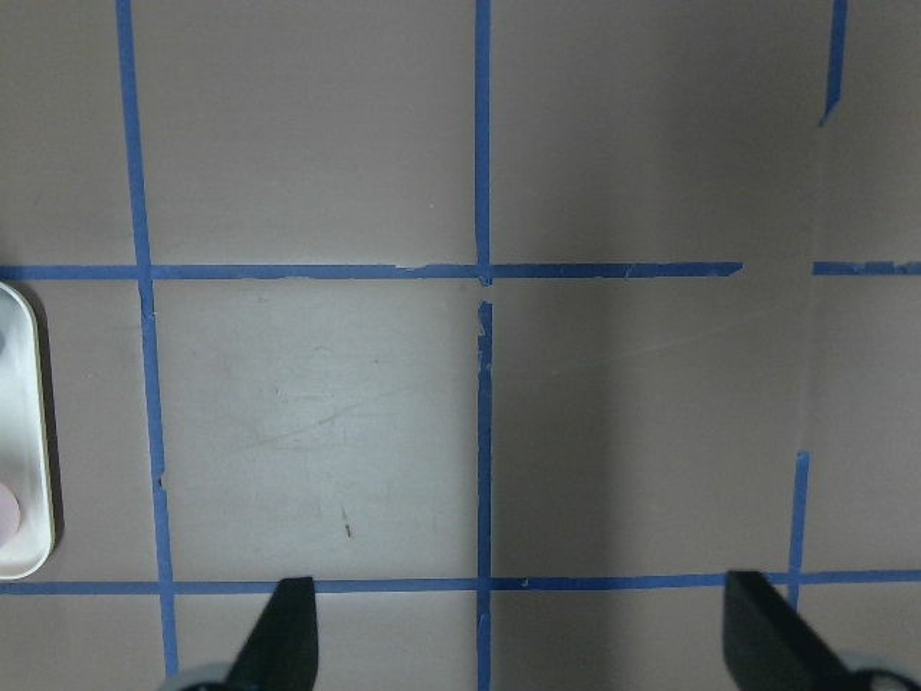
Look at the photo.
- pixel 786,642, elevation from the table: 37.9 centimeters
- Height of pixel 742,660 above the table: 36.7 centimeters
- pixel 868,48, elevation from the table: 0.0 centimeters
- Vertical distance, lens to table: 47.5 centimeters
